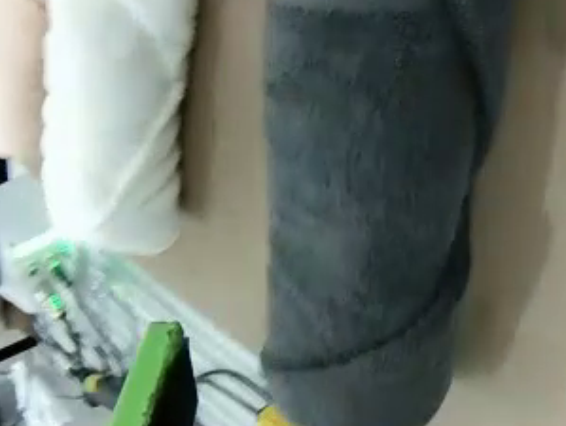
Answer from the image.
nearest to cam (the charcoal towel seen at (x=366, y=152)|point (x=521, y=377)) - The charcoal towel seen at (x=366, y=152)
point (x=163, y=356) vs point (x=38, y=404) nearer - Point (x=163, y=356)
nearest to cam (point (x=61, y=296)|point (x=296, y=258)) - Point (x=296, y=258)
